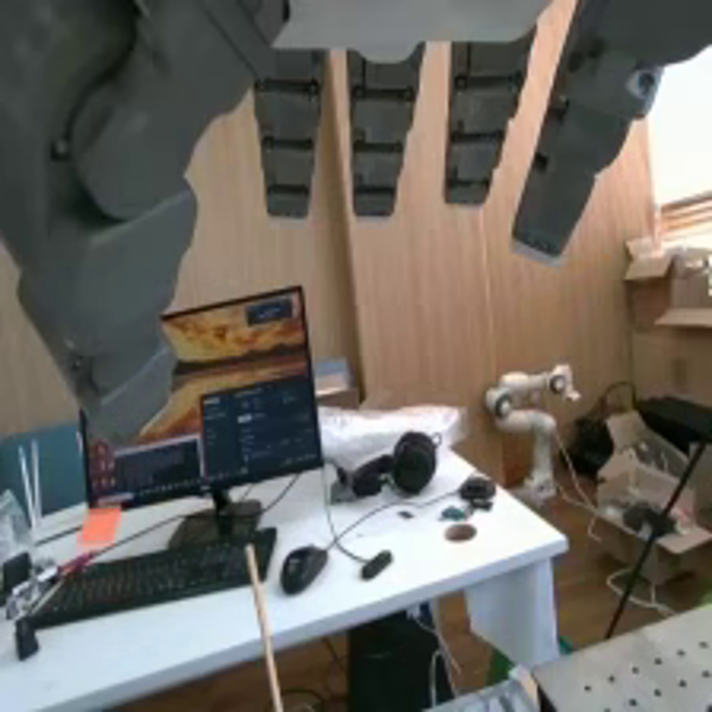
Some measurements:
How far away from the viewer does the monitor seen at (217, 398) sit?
98.0cm.

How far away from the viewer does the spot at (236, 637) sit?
65.2cm.

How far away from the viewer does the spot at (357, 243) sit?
245.6cm.

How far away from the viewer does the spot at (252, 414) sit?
97.9cm.

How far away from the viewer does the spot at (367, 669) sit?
96.5cm.

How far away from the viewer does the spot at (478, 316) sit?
261.0cm.

